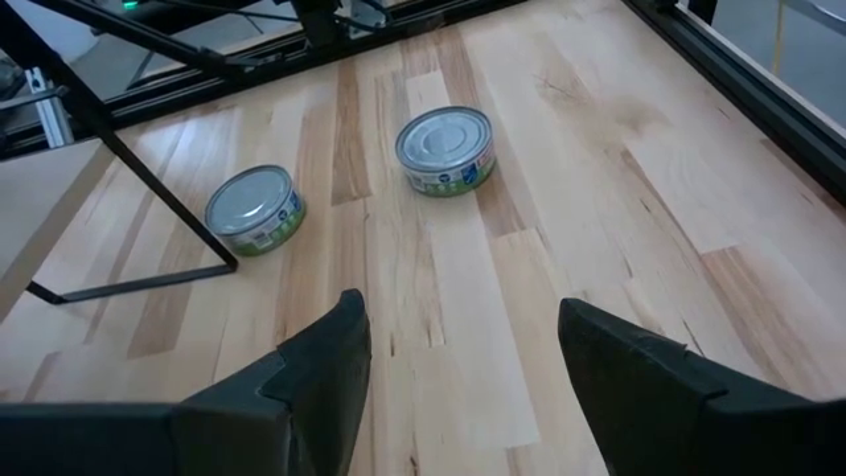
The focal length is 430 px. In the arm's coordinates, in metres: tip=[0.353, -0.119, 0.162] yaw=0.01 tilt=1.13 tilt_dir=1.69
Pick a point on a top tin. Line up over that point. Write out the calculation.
Top tin: at (442, 140)
Spot straight below the gripper: below the picture
Offset right in the picture ≈ -0.025 m
Offset up in the picture ≈ 0.255 m
Picture right, in the arm's axes = (cos(yaw), sin(yaw)) = (cos(0.01), sin(0.01)) = (1.000, 0.010)
Picture up, in the arm's axes = (-sin(yaw), cos(yaw)) = (-0.010, 1.000)
Move = offset right · picture right + offset up · picture up = -0.025 · (1.000, 0.010) + 0.255 · (-0.010, 1.000) = (-0.028, 0.255) m
Goal = tip + move = (0.353, -0.119) + (-0.028, 0.255) = (0.325, 0.136) m
Distance to move = √((-0.028)² + 0.255²) = 0.257 m
Lined up before the move (within 0.02 m)? 0.257 ≥ 0.02, so no
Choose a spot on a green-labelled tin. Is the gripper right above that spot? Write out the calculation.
Green-labelled tin: at (257, 205)
Spot straight below the gripper: below the picture
Offset right in the picture ≈ -0.194 m
Offset up in the picture ≈ 0.222 m
Picture right, in the arm's axes = (cos(yaw), sin(yaw)) = (cos(0.01), sin(0.01)) = (1.000, 0.010)
Picture up, in the arm's axes = (-sin(yaw), cos(yaw)) = (-0.010, 1.000)
Move = offset right · picture right + offset up · picture up = -0.194 · (1.000, 0.010) + 0.222 · (-0.010, 1.000) = (-0.196, 0.220) m
Goal = tip + move = (0.353, -0.119) + (-0.196, 0.220) = (0.157, 0.101) m
Distance to move = √((-0.196)² + 0.220²) = 0.295 m
Lined up (within 0.02 m)? 0.295 ≥ 0.02, so no
